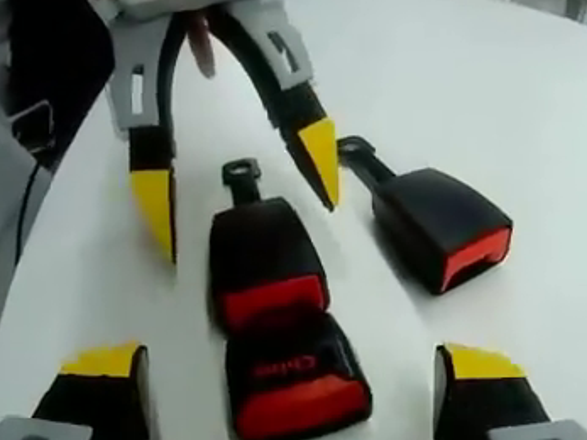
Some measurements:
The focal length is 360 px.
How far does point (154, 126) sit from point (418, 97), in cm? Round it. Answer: Looks like 30 cm.
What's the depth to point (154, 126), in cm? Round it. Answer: That's 16 cm.
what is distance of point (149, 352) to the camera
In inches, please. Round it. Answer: About 6 in from the camera.
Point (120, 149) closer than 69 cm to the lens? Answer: yes
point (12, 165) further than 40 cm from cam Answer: no
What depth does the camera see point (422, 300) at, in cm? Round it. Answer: Close to 17 cm.
